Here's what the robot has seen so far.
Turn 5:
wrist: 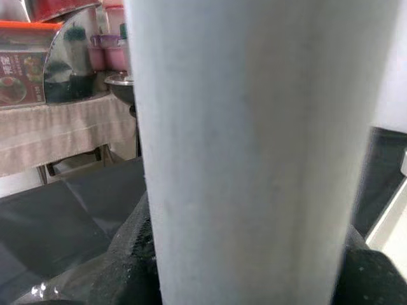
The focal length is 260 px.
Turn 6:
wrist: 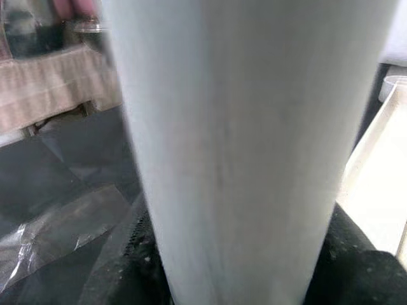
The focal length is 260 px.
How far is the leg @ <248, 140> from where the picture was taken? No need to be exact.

about 2 in

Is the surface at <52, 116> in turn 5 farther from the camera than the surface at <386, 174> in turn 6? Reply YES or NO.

YES

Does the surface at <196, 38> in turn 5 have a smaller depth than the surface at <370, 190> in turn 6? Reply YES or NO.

YES

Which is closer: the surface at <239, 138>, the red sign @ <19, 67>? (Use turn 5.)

the surface at <239, 138>

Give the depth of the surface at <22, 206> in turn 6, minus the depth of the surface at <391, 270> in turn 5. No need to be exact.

9 in

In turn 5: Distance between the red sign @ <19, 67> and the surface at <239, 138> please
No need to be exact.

about 27 in

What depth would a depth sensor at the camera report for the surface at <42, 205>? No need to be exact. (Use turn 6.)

about 11 in

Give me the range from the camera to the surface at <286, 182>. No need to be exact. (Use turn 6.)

about 2 in

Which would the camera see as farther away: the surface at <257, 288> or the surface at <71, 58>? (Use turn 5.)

the surface at <71, 58>

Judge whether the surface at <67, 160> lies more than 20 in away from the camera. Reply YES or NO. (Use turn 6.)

NO

